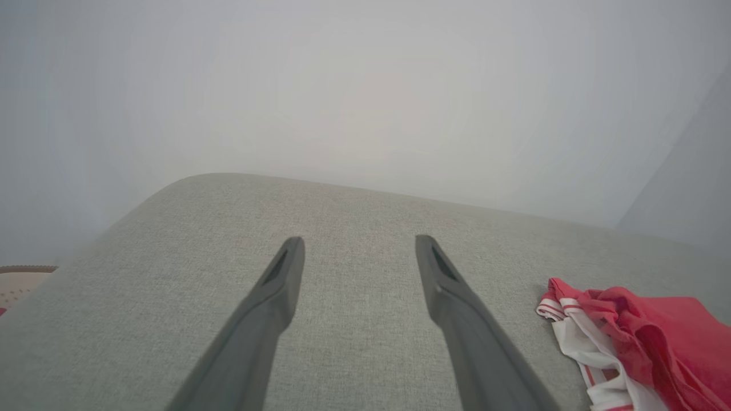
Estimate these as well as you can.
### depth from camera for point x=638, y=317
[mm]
210 mm

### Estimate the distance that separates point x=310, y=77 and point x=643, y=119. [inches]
28.0 in

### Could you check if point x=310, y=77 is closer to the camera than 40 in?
yep

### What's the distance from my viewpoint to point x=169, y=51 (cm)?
51.1 cm

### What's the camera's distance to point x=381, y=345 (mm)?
226 mm

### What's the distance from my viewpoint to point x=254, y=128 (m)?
0.586 m

